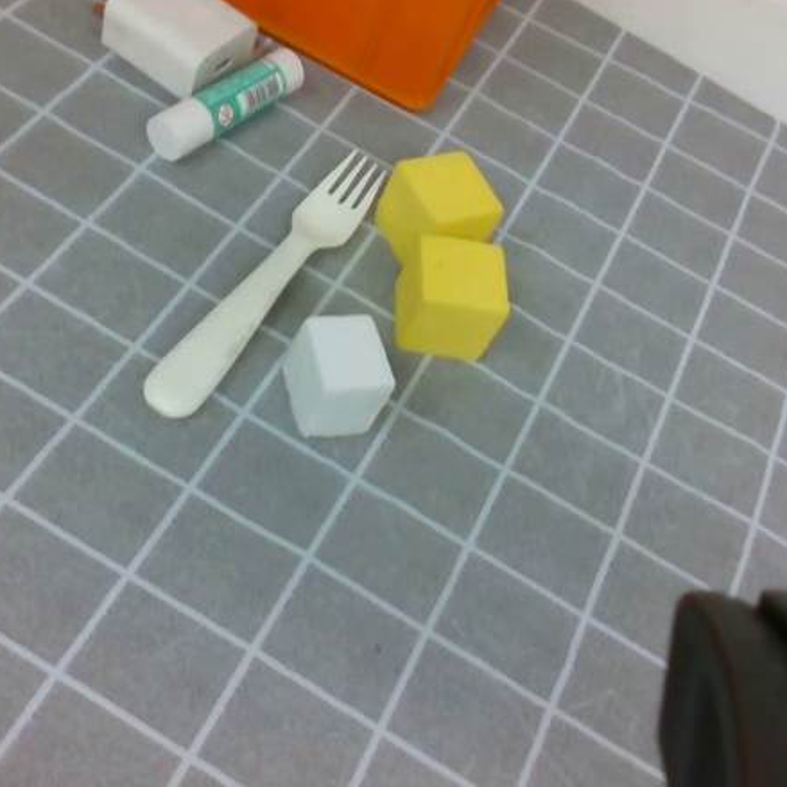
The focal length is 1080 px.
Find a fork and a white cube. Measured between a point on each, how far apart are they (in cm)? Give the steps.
Fork: pixel (187, 375), depth: about 39.1 cm
White cube: pixel (339, 373), depth: about 37.6 cm
Difference in the image plane: about 5.5 cm
Depth difference = 39.1 - 37.6 = 1.5 cm
Distance = sqrt(difference in the image plane^2 + depth difference^2) = sqrt(5.5^2 + 1.5^2) = 5.7 cm
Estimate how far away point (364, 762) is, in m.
0.341
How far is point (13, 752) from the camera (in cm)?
31.7
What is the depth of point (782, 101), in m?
0.588
